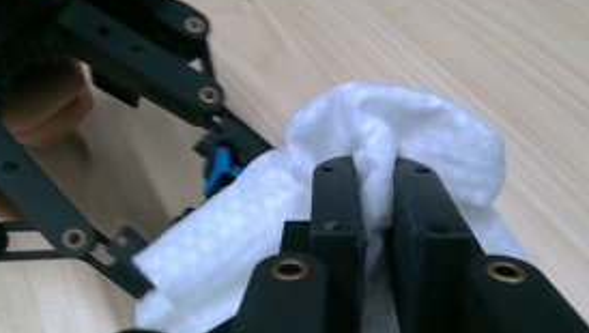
Check: the white wipe near (407, 145) nearer than 200 mm to camera?

Yes

Point (78, 114) is how far from the camera?

185 mm

What's nearer the camera in this picture, point (385, 254) or point (48, 138)?

Point (385, 254)

Which is the more faraway one, point (439, 136) or point (280, 102)?

Point (280, 102)

Can you tell how far point (362, 114) is from the camera?

86 mm

camera to point (20, 29) distance pls

129 mm

